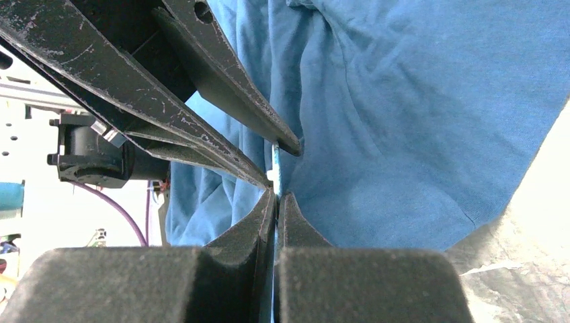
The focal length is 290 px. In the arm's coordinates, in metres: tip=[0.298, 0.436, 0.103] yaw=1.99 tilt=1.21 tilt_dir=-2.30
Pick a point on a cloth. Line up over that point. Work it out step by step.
Cloth: at (414, 87)
Spot straight below the gripper: (364, 199)
Error right in the image: about 0.039 m
Error up in the image: about 0.070 m
Image right, in the arm's axes = (cos(yaw), sin(yaw)) = (cos(1.99), sin(1.99)) = (-0.407, 0.913)
Image up, in the arm's axes = (-sin(yaw), cos(yaw)) = (-0.913, -0.407)
Move = error right * image right + error up * image up = 0.039 * (-0.407, 0.913) + 0.070 * (-0.913, -0.407) = (-0.080, 0.007) m
New position = tip + move = (0.298, 0.436) + (-0.080, 0.007) = (0.218, 0.443) m
Distance to move = sqrt((-0.080)^2 + 0.007^2) = 0.080 m
Lined up before the move (within 0.02 m)? 0.080 >= 0.02, so no
